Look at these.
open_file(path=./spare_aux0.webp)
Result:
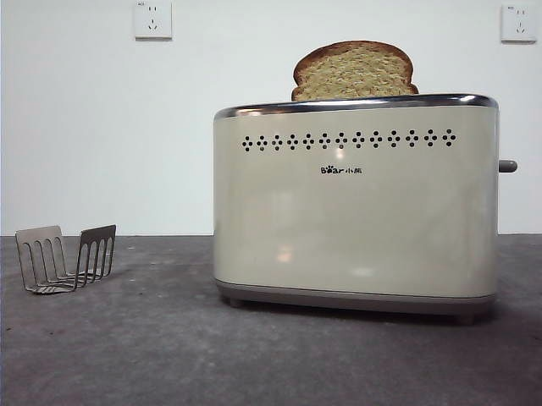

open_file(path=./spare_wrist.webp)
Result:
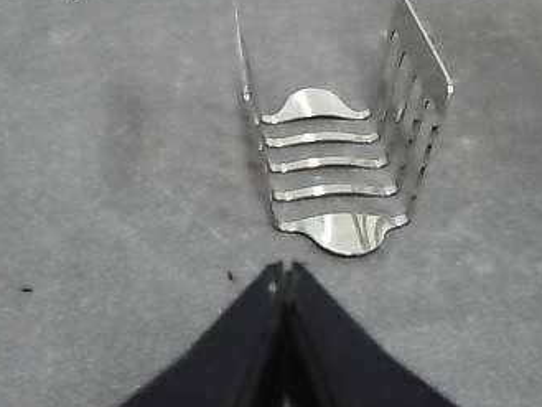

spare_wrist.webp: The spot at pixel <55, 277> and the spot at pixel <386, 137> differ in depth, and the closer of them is the spot at pixel <55, 277>.
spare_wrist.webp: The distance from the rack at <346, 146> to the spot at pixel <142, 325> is 13.0 cm.
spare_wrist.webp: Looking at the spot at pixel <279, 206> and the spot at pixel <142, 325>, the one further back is the spot at pixel <279, 206>.
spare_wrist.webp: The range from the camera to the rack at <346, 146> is 33.9 cm.
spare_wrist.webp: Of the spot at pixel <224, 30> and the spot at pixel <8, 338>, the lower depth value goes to the spot at pixel <8, 338>.
